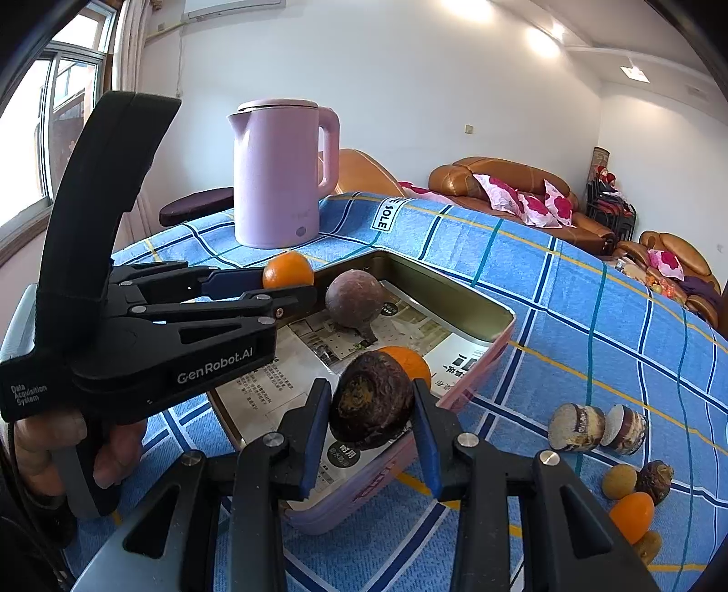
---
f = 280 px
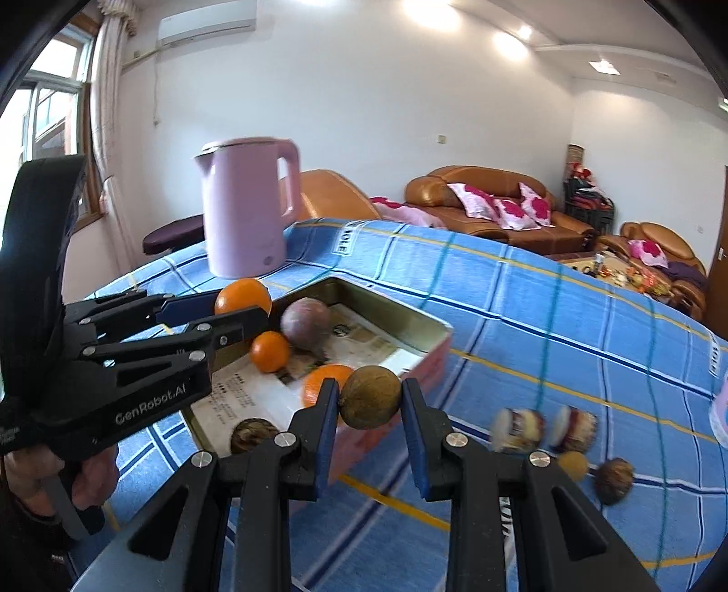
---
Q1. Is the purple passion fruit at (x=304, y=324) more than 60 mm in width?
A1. no

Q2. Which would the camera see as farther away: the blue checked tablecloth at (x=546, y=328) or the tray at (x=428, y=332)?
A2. the blue checked tablecloth

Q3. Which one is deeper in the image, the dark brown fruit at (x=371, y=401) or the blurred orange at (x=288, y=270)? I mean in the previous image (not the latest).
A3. the blurred orange

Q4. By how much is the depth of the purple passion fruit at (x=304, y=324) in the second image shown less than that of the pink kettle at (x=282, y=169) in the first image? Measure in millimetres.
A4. 92 mm

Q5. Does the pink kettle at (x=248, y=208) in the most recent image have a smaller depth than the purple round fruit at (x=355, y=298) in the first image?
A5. no

